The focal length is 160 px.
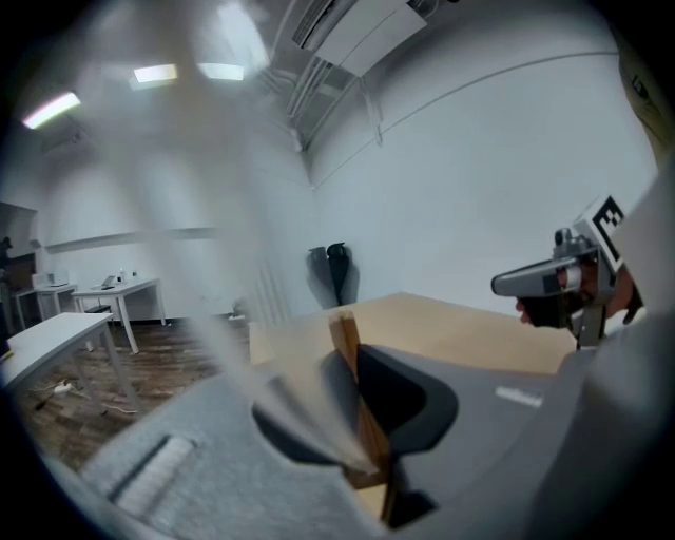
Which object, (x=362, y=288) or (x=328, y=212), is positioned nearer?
(x=362, y=288)

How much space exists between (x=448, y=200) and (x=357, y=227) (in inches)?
34.23

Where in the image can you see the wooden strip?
[345, 329]

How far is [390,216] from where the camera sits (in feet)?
3.820

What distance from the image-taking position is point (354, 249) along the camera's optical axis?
5.118ft

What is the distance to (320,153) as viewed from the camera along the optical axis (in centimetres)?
205.9

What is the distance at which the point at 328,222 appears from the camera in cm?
196.6

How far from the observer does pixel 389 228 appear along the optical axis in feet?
3.877

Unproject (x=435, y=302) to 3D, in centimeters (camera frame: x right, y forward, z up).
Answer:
(54.8, 84.9, -21.2)

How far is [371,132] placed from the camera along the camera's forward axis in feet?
3.980

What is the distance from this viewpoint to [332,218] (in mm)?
1870

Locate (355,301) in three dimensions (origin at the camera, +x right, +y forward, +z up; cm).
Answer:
(14.3, 159.9, -35.6)

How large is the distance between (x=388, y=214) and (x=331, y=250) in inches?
29.48

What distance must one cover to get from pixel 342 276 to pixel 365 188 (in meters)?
0.858

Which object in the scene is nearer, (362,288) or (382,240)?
(382,240)

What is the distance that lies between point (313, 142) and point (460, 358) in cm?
301.7

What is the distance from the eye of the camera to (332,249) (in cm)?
169.7

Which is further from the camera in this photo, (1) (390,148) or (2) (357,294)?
(2) (357,294)
